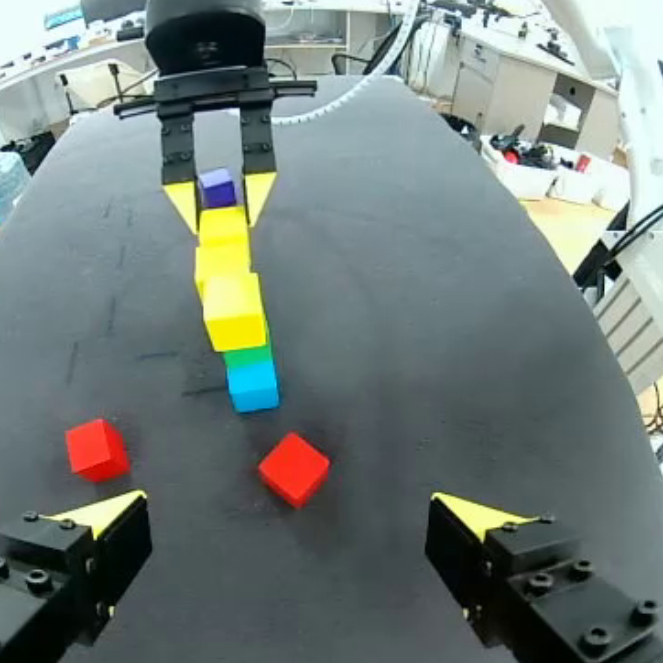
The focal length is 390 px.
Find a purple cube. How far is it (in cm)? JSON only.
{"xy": [218, 189], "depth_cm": 36.7}
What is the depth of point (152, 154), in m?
0.470
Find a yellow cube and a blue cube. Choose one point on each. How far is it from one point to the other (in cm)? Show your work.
Yellow cube: at (235, 314), depth ~ 19.6 cm
Blue cube: at (251, 381), depth ~ 24.1 cm
Difference across the image ~ 3.8 cm
Depth difference = 24.1 - 19.6 = 4.5 cm
Distance = sqrt(difference across the image**2 + depth difference**2) = sqrt(3.8**2 + 4.5**2) = 5.9 cm
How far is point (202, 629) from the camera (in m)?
0.187
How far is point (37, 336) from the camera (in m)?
0.307
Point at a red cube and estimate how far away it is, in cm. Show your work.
Position in the image: (295, 469)
Edges: (272, 451), (317, 488)
Size in the image = sqrt((317 - 272)**2 + (488 - 451)**2) = 58 px
Actual size ~ 3.4 cm
Depth = focal length * actual size / size in the image = 390 * 3.4 / 58 = 22.9 cm
